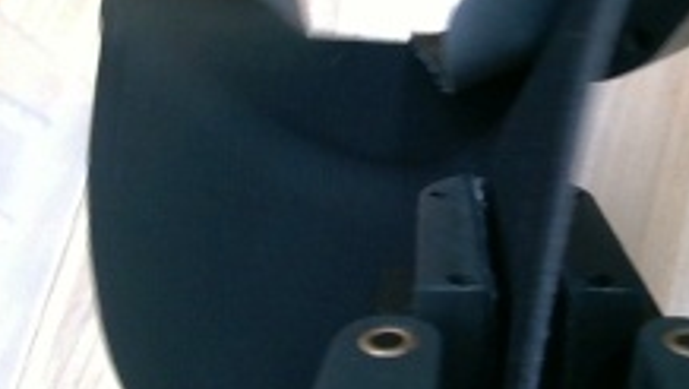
- pixel x=440, y=317 depth from viewpoint: 3.1 inches
- pixel x=560, y=55 depth from viewpoint: 3.5 inches
- depth order pixel x=463, y=58 vs pixel x=614, y=213 - farther: pixel x=614, y=213
- pixel x=573, y=36 z-depth: 3.4 inches
- pixel x=4, y=191 depth value: 10.0 inches
- pixel x=668, y=175 to pixel x=560, y=55 dist: 5.6 inches
- distance from camera to pixel x=668, y=175: 8.3 inches
- Euclidean distance pixel x=573, y=36 to pixel x=440, y=317: 1.6 inches
